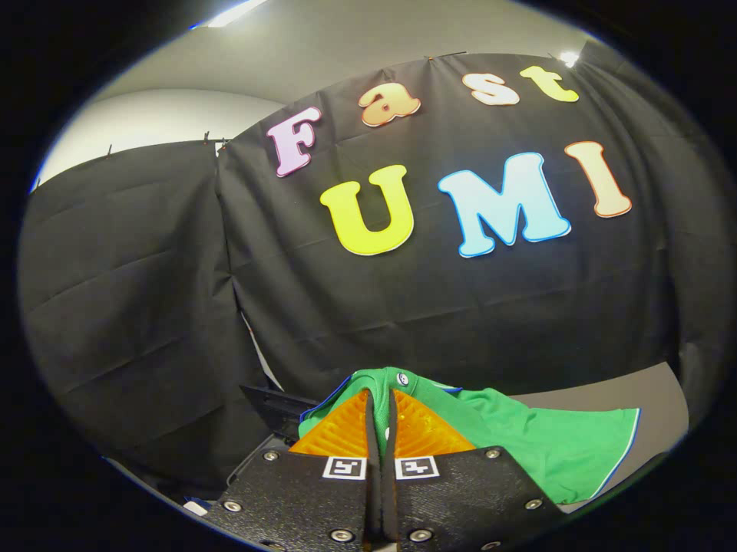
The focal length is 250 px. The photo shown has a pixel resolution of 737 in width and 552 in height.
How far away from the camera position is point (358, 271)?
2.806 ft

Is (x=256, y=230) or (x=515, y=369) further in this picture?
(x=256, y=230)

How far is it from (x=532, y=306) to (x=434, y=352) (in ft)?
1.22

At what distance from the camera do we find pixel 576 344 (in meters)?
0.58

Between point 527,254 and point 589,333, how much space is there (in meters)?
0.38

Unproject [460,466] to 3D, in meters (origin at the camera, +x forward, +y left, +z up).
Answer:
(0.055, -0.028, -0.071)

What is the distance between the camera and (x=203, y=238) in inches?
35.12

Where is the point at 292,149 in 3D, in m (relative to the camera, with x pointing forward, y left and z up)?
(0.880, 0.320, 0.600)

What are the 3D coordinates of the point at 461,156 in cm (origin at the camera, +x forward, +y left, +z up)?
(66.6, -28.2, 43.7)

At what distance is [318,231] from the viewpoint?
0.88 meters

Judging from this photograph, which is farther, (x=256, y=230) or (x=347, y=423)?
(x=256, y=230)

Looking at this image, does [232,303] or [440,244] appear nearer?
[440,244]

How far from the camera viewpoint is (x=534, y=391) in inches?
26.36

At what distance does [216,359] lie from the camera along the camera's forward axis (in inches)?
31.45

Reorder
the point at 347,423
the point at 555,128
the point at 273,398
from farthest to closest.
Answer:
the point at 555,128 > the point at 273,398 > the point at 347,423

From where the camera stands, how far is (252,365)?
34.45 inches

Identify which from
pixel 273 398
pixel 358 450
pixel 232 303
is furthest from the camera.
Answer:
pixel 232 303

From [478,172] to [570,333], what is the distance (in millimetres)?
654

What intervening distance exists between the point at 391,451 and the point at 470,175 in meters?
0.79

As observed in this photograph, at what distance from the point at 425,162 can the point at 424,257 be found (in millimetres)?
361

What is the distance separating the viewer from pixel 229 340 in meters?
0.85

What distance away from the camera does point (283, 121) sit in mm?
876

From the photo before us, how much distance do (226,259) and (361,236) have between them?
590 mm
